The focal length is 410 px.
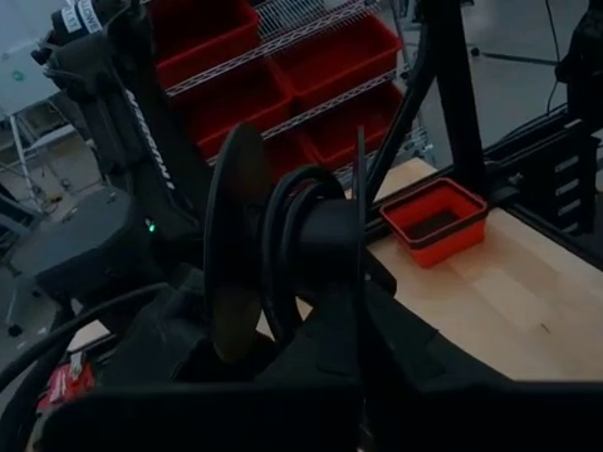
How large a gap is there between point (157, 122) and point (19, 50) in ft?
13.931

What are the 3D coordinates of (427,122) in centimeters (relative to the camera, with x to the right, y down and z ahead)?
(74.5, -61.1, 235.4)

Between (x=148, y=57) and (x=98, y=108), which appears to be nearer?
(x=98, y=108)

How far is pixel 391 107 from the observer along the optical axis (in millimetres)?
2016

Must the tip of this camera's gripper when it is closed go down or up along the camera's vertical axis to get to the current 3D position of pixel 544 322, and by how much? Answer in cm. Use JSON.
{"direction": "down", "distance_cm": 7.8}

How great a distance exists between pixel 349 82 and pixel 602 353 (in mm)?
1677

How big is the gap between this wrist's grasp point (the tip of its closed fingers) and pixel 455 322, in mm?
375

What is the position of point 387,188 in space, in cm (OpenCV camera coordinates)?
(15.1, -6.5, 70.2)

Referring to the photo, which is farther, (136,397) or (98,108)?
(98,108)

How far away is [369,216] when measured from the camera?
629 mm

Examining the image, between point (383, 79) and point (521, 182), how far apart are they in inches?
55.94

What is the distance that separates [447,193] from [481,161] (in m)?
0.072

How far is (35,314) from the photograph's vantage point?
8.571 ft

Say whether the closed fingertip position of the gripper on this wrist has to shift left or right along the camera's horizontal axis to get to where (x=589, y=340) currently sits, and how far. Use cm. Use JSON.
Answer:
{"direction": "right", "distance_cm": 25.4}

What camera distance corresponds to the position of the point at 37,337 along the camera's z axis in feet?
7.816

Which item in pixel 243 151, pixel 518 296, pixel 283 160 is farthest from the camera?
pixel 283 160

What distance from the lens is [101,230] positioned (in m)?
0.205

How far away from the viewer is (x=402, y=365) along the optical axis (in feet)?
0.218

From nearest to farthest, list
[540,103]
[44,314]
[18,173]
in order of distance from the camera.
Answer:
[540,103], [44,314], [18,173]

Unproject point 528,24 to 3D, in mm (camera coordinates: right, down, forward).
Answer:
(2003, -1783, 3453)

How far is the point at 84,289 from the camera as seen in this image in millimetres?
204

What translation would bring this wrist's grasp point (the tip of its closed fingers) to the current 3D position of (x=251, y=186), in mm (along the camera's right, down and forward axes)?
(-34, -34, 32)

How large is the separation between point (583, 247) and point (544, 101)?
7.749 feet

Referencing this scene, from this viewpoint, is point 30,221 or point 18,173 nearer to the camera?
point 30,221

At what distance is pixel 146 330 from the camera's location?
171mm

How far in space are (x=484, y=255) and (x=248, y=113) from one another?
4.991 feet

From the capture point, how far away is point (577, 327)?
377 millimetres
